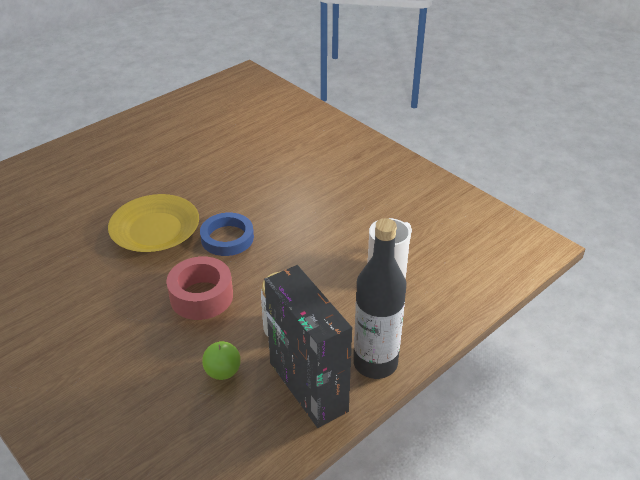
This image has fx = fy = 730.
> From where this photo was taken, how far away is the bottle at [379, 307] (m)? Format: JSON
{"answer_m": 1.10}
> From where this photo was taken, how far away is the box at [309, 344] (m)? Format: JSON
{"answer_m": 1.03}
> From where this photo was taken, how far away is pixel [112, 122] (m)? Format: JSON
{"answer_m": 1.80}
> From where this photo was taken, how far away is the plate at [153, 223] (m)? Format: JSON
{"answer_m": 1.50}
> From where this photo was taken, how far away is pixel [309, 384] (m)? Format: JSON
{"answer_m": 1.09}
